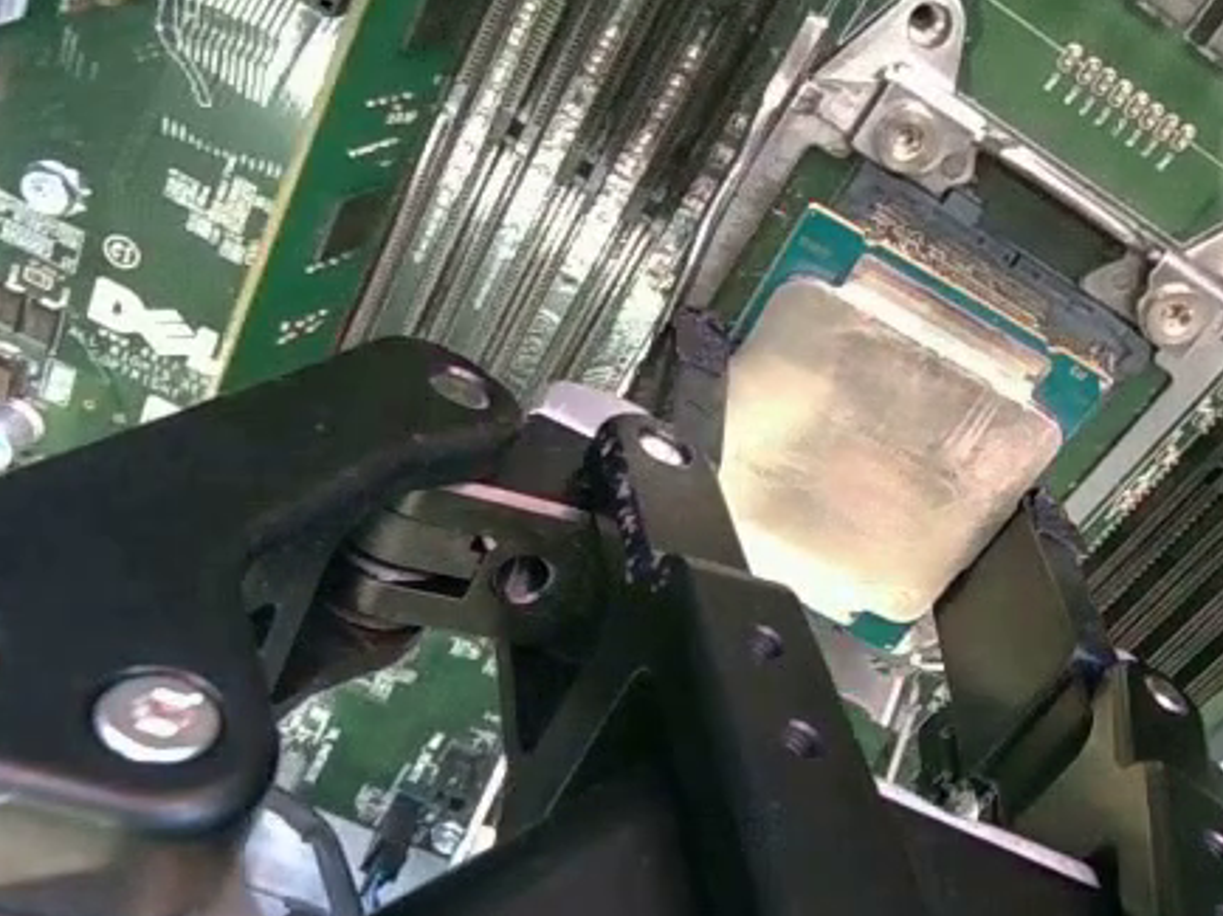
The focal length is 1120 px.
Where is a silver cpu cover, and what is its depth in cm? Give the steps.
Location: (889, 435)
Opposite edges: (730, 365), (1000, 523)
Apparent span = √((1000 − 730)² + (523 − 365)²) = 313 px
True span ≈ 4.1 cm
Distance from the camera = focal length × true span ÷ apparent span = 1120 × 4.1 ÷ 313 = 14.7 cm
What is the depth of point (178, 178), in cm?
15.6
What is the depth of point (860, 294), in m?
0.13
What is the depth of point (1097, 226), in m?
0.15
